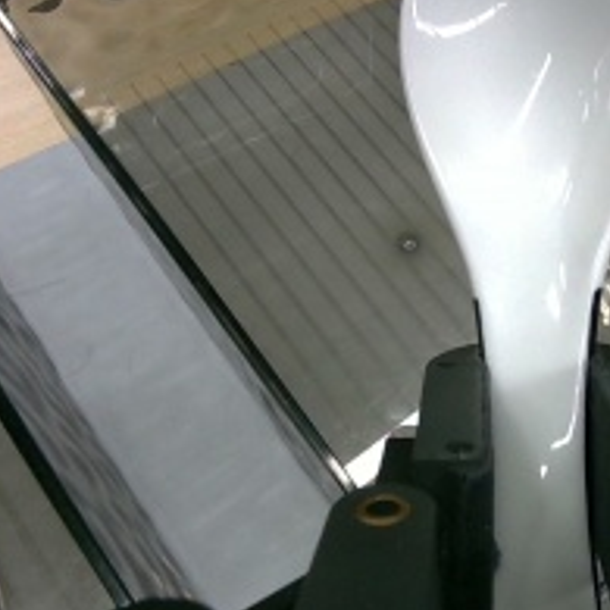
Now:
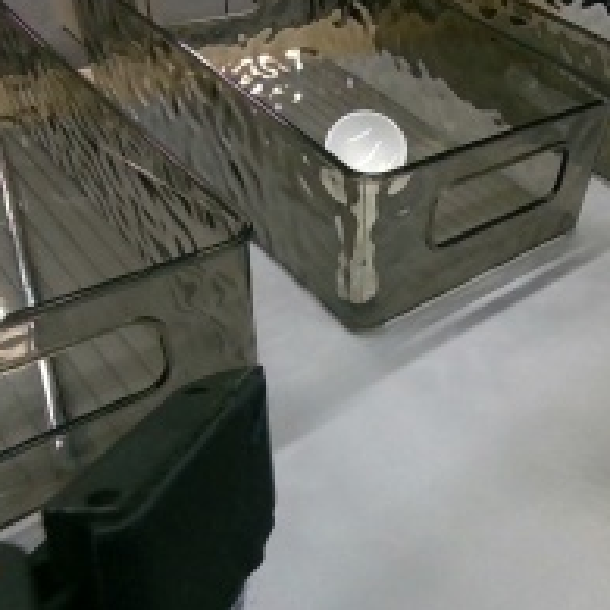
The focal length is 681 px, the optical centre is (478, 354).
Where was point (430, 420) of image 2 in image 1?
out of view
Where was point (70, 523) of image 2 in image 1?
on the gripper
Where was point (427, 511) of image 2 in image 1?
out of view
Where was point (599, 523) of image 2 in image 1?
out of view
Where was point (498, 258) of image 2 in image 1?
out of view
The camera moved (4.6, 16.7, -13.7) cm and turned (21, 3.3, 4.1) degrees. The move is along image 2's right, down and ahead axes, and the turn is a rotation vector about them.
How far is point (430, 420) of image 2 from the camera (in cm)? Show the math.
Same point in image 1: out of view, so can't triangulate
Depth by eye: about 26.2 cm
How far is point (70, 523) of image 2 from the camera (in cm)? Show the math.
Same point in image 1: it moves with the camera, so can't triangulate
Depth by eye: about 6.1 cm
